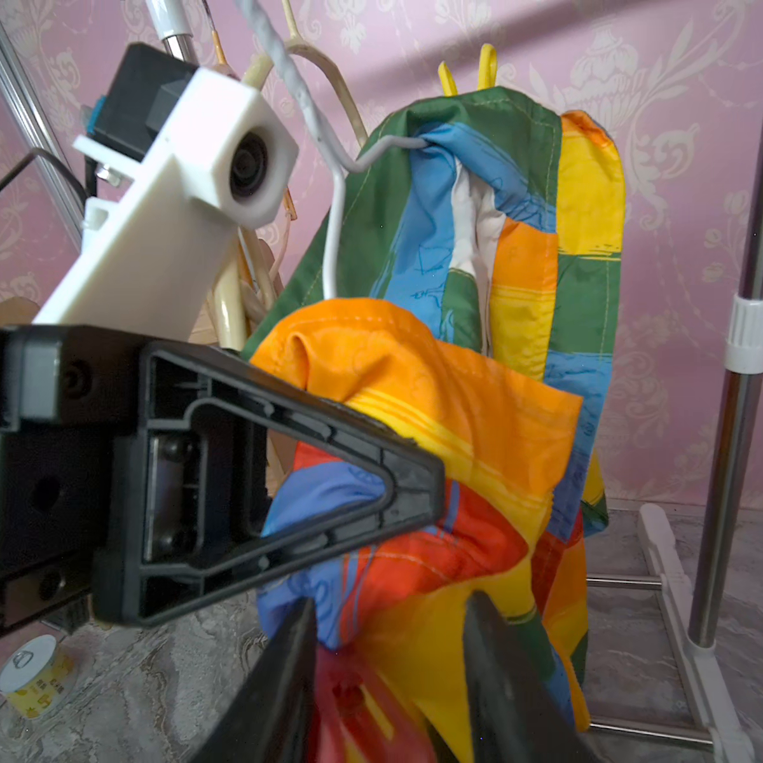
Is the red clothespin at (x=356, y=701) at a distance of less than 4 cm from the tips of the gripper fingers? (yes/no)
yes
